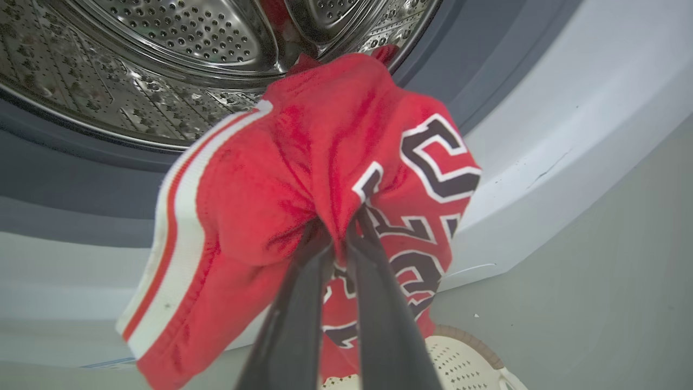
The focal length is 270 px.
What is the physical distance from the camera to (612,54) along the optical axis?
0.127m

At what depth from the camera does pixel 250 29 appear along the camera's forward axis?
43.6cm

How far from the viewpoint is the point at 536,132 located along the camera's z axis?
0.166m

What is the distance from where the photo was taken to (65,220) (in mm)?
152

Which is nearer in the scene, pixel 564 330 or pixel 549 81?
pixel 549 81

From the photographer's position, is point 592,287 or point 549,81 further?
point 592,287

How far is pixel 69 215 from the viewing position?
0.494 feet

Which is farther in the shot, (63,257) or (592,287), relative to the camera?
(592,287)

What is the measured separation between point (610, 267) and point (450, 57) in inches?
22.04

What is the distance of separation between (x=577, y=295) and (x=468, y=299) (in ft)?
0.619

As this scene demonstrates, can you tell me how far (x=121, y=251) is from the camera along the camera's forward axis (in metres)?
0.184

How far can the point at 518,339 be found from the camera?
1.350ft

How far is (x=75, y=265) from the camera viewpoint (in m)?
0.182

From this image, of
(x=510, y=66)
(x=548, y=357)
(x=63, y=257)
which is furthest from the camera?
(x=548, y=357)

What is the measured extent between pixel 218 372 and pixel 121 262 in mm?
322

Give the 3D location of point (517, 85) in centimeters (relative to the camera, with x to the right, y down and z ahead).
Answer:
(8.8, -5.1, 13.2)

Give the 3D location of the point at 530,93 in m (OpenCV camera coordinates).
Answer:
(0.100, -0.050, 0.139)

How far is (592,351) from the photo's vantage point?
38.9 centimetres

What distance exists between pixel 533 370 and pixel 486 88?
0.462 metres

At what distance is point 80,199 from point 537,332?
0.583m

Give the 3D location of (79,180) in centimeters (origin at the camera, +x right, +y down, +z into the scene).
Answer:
(-15.8, -0.4, 15.3)

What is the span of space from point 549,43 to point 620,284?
0.565 metres

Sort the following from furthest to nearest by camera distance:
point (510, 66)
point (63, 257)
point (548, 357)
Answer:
1. point (548, 357)
2. point (63, 257)
3. point (510, 66)
